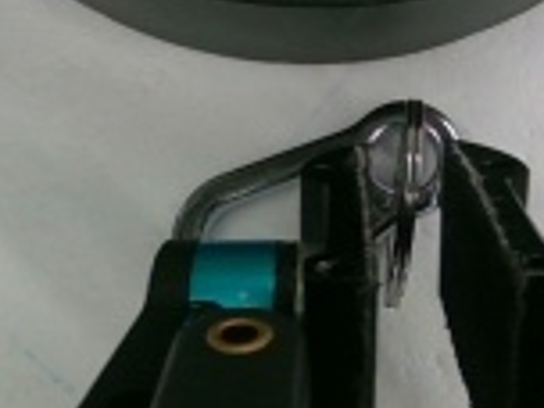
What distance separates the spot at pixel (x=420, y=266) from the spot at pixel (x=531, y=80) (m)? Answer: 0.041
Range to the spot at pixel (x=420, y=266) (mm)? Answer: 110
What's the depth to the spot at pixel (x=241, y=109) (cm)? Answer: 12.9
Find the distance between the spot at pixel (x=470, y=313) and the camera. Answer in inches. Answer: 3.4
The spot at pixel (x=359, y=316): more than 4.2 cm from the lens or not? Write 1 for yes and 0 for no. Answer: 1
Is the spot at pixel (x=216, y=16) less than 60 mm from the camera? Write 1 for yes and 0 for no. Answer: 0
